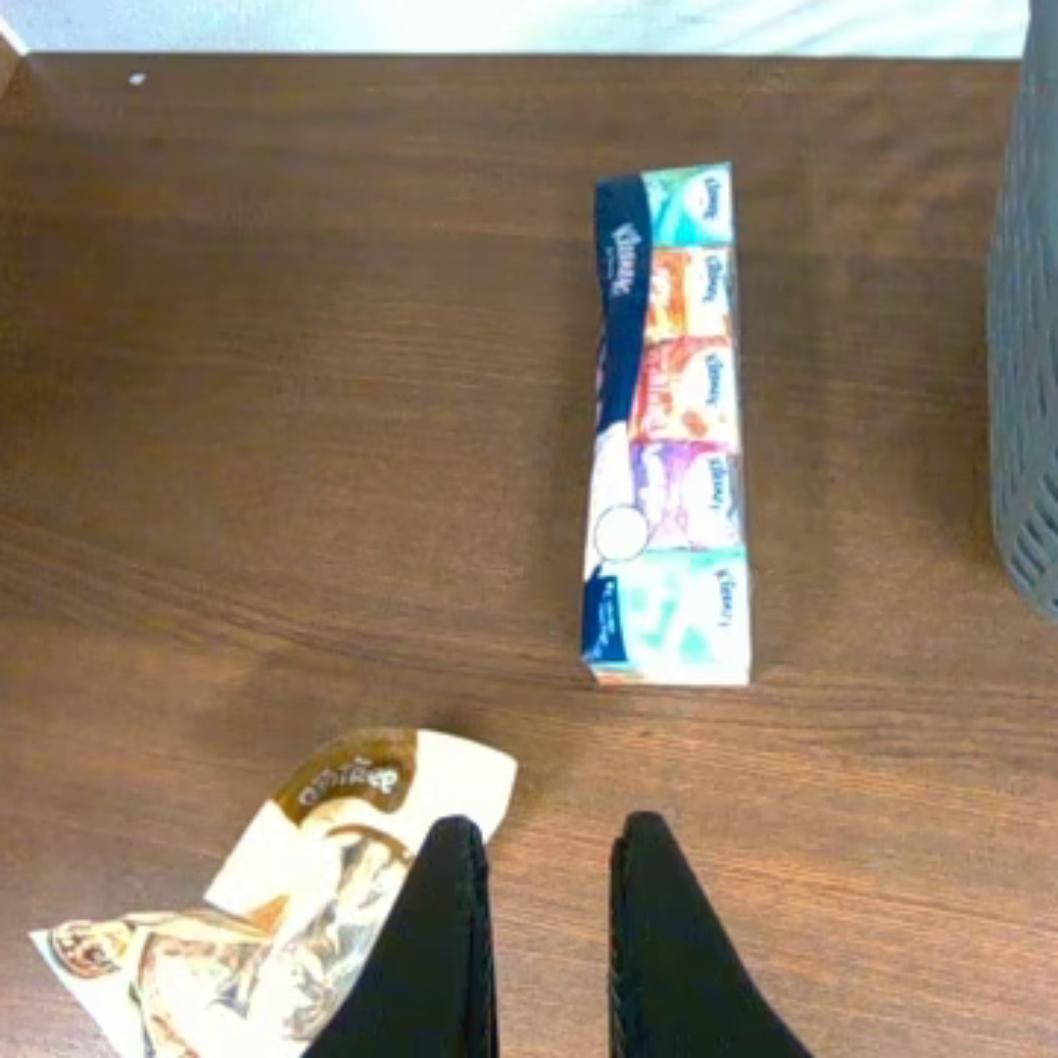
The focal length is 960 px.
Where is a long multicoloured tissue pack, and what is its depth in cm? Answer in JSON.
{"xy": [665, 542], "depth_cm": 42.9}
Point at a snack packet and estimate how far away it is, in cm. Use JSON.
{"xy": [207, 983], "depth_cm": 40.3}
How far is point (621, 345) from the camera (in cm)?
47.1
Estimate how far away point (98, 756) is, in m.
0.500
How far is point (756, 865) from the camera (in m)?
0.429
